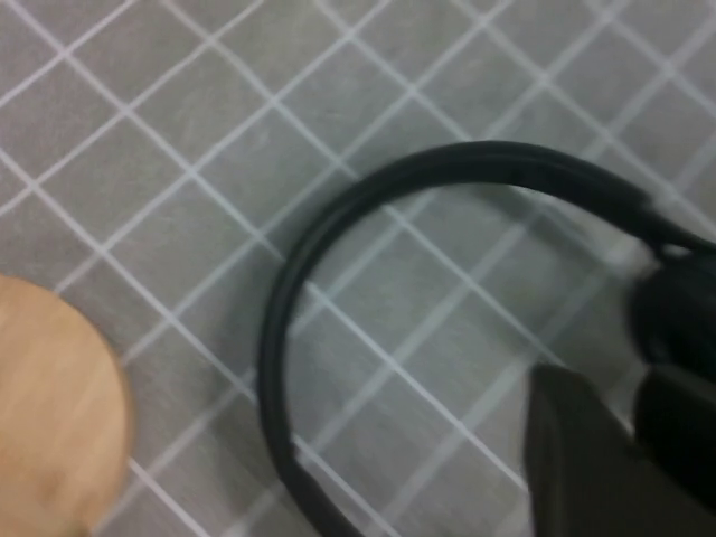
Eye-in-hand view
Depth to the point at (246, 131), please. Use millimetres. 276 millimetres
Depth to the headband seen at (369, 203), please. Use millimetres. 257 millimetres
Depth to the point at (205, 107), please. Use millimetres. 277 millimetres
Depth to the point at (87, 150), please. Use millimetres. 268 millimetres
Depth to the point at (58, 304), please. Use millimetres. 239 millimetres
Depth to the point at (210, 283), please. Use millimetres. 259 millimetres
